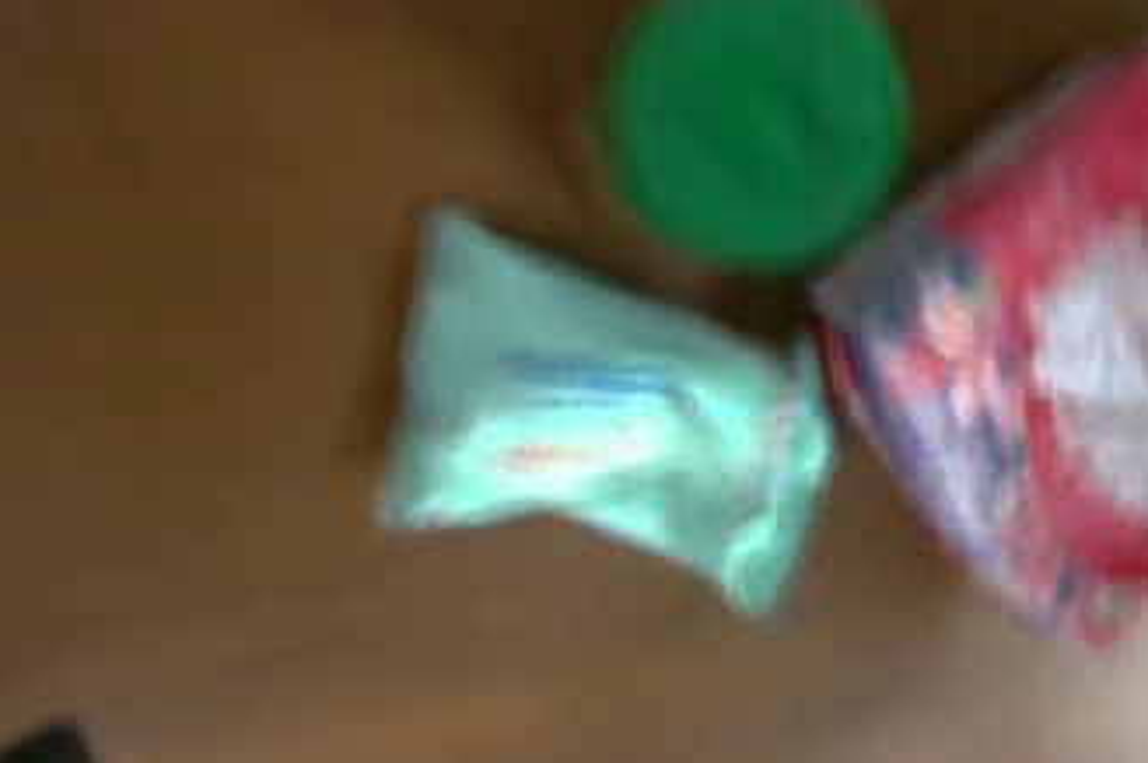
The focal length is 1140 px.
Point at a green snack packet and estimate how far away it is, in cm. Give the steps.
Pixel: (607, 414)
Endpoints: (404, 365), (830, 465)
Span in pixels = sqrt((830 - 404)^2 + (465 - 365)^2) = 438 px
True span ≈ 11.9 cm
Depth = focal length * true span / span in pixels = 1140 * 11.9 / 438 = 31.0 cm
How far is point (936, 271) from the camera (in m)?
0.292
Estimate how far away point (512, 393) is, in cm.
28.2
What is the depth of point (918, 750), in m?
0.378
